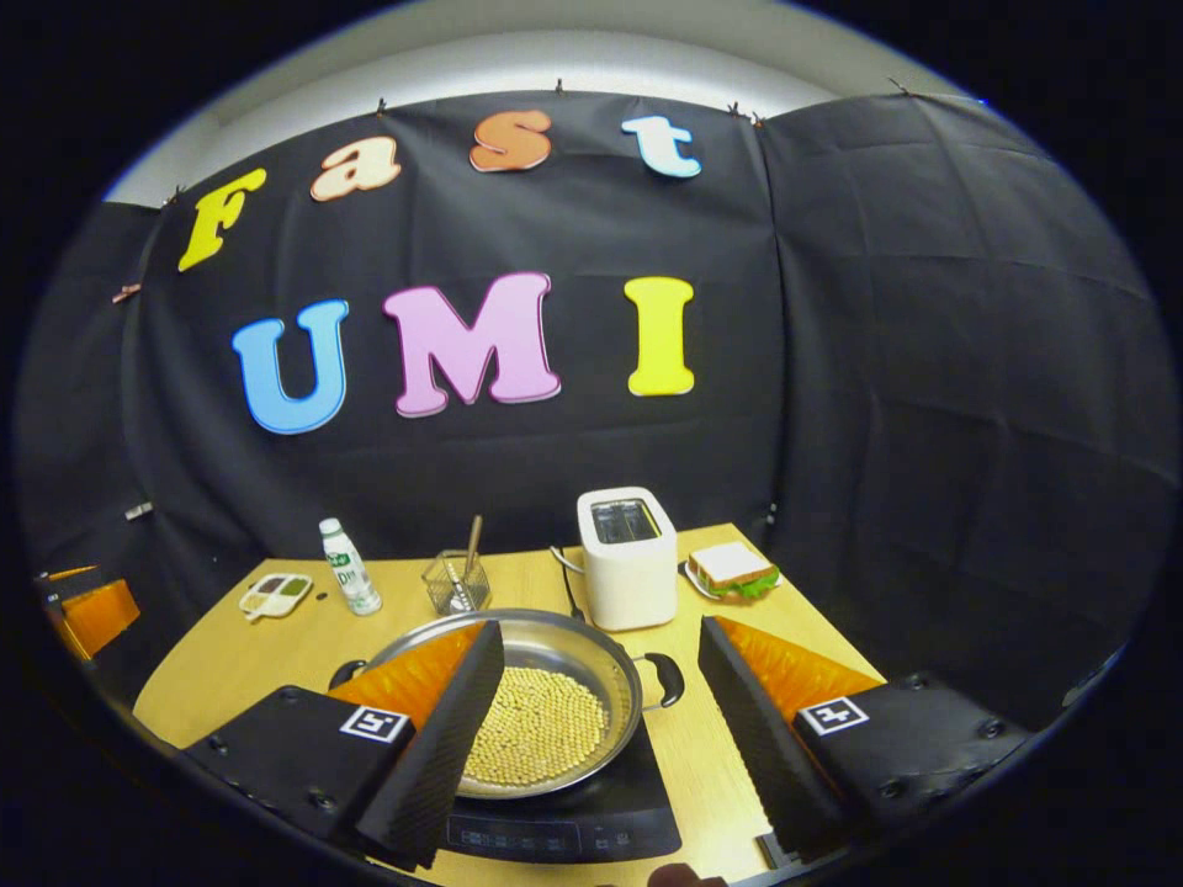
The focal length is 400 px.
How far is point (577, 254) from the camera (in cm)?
79.4
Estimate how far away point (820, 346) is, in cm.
86.4
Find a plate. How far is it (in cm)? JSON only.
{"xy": [693, 579], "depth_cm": 61.4}
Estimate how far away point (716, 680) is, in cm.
11.0
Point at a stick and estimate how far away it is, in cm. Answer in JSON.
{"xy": [475, 537], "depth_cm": 64.1}
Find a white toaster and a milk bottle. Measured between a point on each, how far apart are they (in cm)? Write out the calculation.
White toaster: at (624, 557), depth ~ 48.4 cm
Milk bottle: at (348, 566), depth ~ 55.4 cm
Difference in the image plane ~ 46.2 cm
Depth difference = 55.4 - 48.4 = 7.0 cm
Distance = sqrt(difference in the image plane**2 + depth difference**2) = sqrt(46.2**2 + 7.0**2) = 46.7 cm
